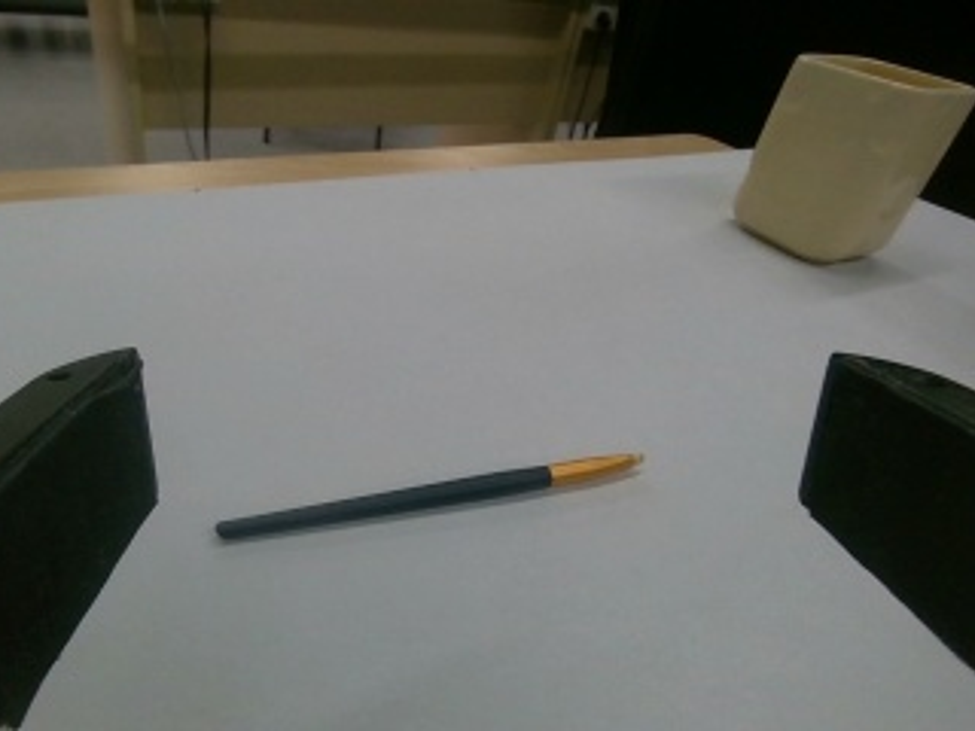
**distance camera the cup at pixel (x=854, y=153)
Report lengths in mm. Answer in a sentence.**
The cup at pixel (x=854, y=153) is at a depth of 384 mm.

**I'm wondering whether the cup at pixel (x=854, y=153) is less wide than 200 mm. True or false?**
true

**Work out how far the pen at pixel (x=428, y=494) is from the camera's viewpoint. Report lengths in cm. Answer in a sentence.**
Looking through the camera, the pen at pixel (x=428, y=494) is about 21.3 cm away.

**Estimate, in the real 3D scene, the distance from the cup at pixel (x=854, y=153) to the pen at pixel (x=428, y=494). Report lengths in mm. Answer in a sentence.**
Measured in 3D, the distance from the cup at pixel (x=854, y=153) to the pen at pixel (x=428, y=494) is 349 mm.

